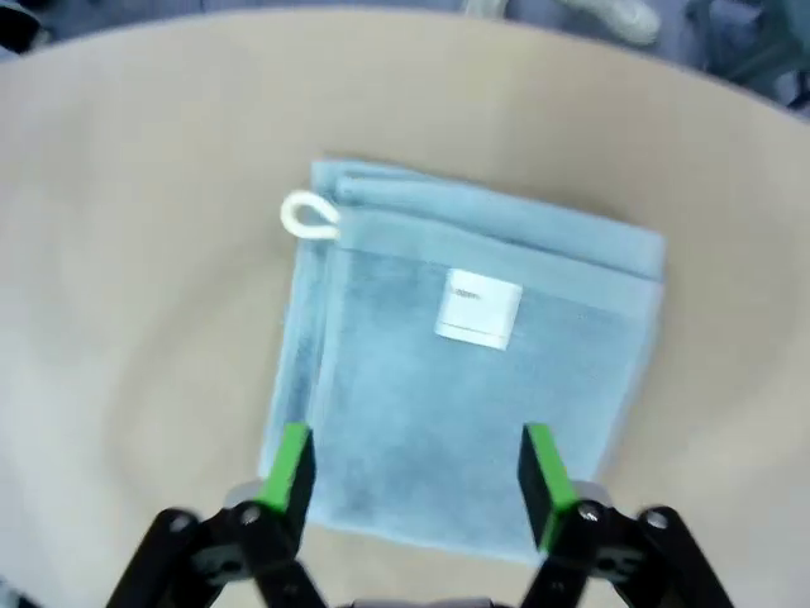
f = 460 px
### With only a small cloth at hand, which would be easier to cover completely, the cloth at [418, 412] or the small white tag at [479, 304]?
the small white tag

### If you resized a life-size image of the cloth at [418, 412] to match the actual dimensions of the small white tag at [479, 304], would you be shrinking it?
yes

